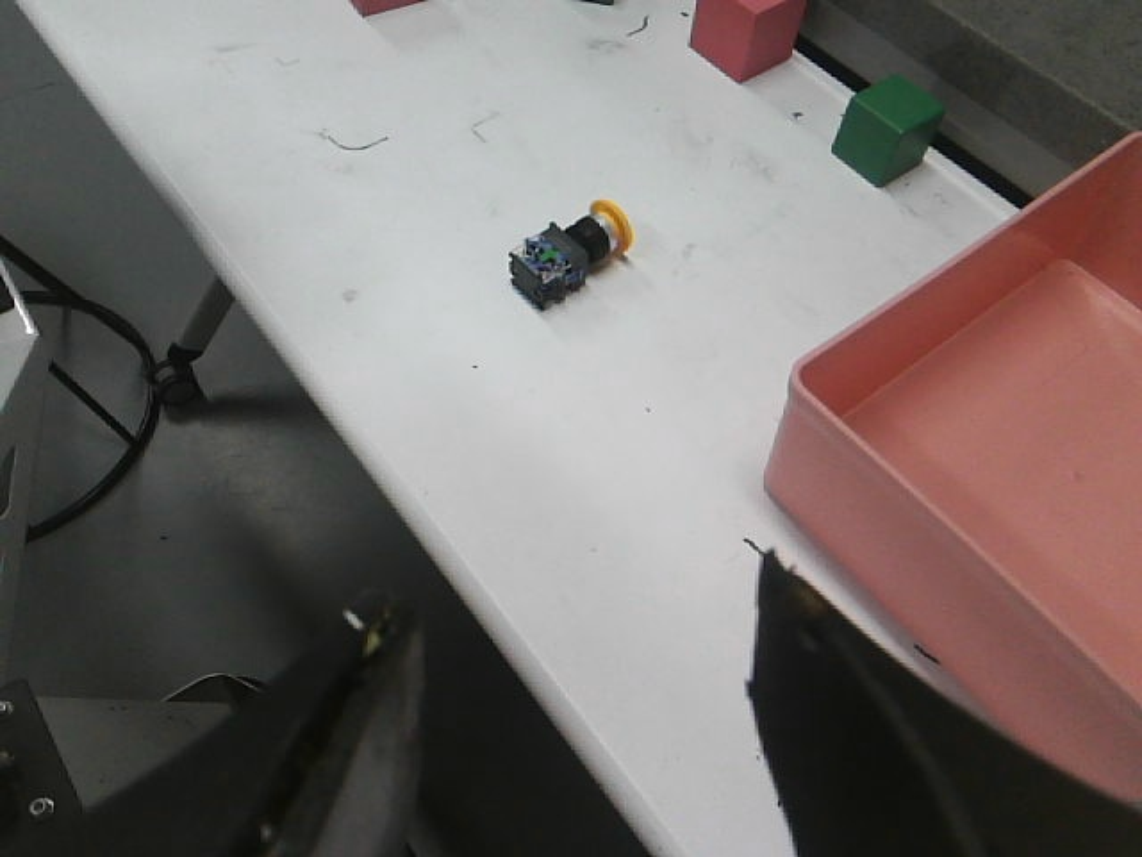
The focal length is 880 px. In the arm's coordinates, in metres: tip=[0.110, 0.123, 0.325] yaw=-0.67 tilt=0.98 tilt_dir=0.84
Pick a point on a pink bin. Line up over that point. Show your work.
Pink bin: pixel (957, 450)
Spot straight below the gripper: below the image
Error right in the image ≈ 0.241 m
Error up in the image ≈ 0.228 m
Image right, in the arm's axes = (cos(yaw), sin(yaw)) = (cos(-0.67), sin(-0.67)) = (0.784, -0.621)
Image up, in the arm's axes = (-sin(yaw), cos(yaw)) = (0.621, 0.784)
Move = error right · image right + error up · image up = 0.241 · (0.784, -0.621) + 0.228 · (0.621, 0.784) = (0.331, 0.029) m
New position = tip + move = (0.110, 0.123) + (0.331, 0.029) = (0.441, 0.152) m
Distance to move = √(0.331² + 0.029²) = 0.332 m
Lined up to begin with (within 0.02 m)? 0.332 ≥ 0.02, so no
